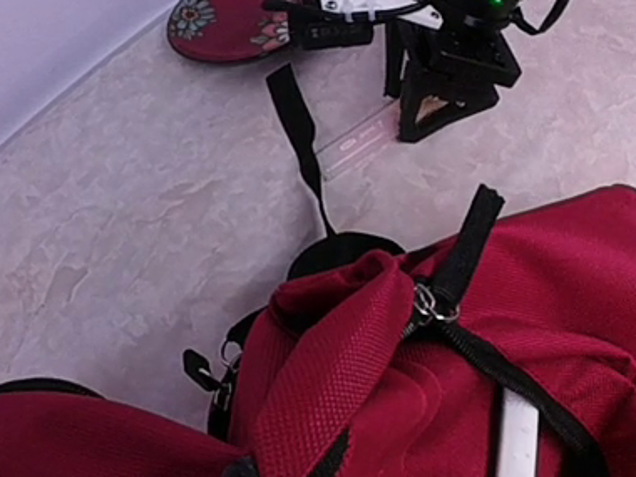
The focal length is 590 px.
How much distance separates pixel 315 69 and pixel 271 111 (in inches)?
2.26

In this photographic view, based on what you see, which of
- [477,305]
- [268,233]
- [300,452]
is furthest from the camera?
[268,233]

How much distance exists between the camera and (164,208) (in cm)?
44.3

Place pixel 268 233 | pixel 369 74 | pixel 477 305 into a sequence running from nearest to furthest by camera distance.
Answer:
pixel 477 305 → pixel 268 233 → pixel 369 74

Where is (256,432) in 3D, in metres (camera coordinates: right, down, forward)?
(-0.010, 0.032, 0.094)

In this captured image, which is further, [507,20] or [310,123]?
[310,123]

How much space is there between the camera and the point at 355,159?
435mm

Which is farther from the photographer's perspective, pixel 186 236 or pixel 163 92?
pixel 163 92

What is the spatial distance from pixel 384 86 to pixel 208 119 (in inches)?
5.91

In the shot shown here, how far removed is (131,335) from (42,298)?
0.293ft

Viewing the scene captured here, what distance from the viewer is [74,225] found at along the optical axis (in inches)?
17.75

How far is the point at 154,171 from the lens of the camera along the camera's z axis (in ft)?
1.527

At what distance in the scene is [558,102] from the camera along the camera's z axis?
0.430 m

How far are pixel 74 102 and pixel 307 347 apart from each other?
509mm

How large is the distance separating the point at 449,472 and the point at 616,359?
77 mm

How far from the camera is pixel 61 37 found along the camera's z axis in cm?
52.7

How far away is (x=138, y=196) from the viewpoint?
45.5 centimetres

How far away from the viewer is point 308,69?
1.627 ft

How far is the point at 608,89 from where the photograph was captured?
1.404ft

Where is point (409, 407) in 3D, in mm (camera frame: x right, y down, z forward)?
(21, 37, 127)

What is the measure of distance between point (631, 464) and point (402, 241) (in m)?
0.240

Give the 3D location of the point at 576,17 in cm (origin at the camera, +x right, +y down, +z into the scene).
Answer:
(24.0, -19.4, 47.8)
